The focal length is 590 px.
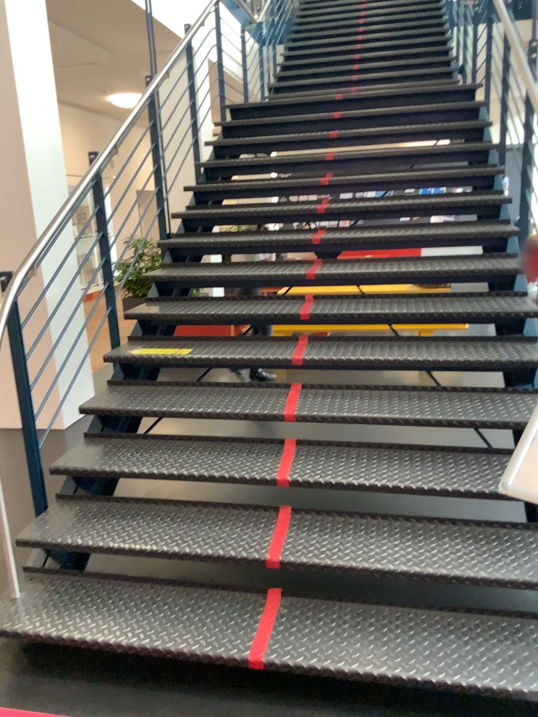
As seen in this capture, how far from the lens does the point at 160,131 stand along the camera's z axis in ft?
12.5

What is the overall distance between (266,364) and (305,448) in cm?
59

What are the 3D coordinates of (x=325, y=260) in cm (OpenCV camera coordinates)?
(33, -52, 343)

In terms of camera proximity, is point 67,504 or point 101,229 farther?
point 101,229

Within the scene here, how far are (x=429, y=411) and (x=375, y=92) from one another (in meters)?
3.26

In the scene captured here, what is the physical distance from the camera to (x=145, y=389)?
9.79 feet

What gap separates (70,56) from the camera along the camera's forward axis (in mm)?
4410

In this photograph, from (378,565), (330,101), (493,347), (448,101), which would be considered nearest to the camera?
(378,565)

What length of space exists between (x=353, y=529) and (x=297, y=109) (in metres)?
3.65

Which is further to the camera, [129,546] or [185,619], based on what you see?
[129,546]

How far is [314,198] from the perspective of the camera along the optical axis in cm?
400

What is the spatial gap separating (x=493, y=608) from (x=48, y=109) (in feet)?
13.2

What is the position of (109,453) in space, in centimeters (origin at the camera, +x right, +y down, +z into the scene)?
(-71, 46, 266)

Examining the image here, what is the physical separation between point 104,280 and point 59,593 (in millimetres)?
1655

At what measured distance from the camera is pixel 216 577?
236 cm

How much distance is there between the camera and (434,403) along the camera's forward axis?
2570mm

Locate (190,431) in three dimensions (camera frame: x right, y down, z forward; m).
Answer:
(-0.36, 0.38, 2.77)

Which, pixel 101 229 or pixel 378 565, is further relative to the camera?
pixel 101 229

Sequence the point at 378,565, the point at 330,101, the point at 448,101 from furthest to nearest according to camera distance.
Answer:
the point at 330,101 → the point at 448,101 → the point at 378,565

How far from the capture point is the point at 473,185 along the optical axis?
3.86 meters

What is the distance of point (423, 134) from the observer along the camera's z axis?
434 centimetres

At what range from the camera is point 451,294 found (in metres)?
3.12

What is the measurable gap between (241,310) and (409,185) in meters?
1.57
